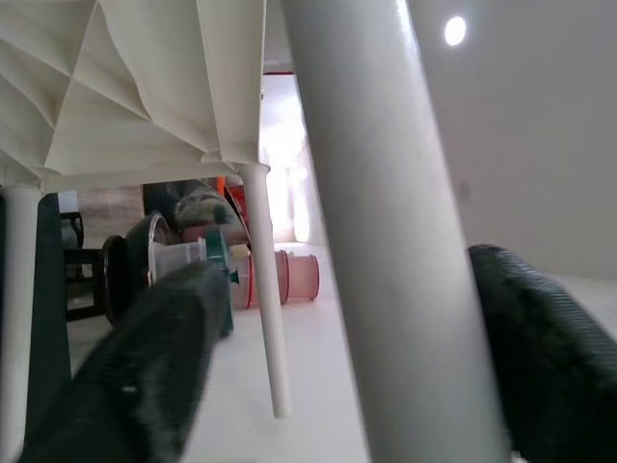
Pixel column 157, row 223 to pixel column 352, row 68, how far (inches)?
40.8 inches
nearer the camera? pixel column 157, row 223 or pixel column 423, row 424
Pixel column 423, row 424
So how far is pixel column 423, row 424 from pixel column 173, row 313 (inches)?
1.9 inches
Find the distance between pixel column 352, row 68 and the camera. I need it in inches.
2.7 inches
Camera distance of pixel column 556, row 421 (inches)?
2.4 inches
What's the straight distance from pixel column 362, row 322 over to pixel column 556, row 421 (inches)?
1.3 inches
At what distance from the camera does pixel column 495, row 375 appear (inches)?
2.8 inches
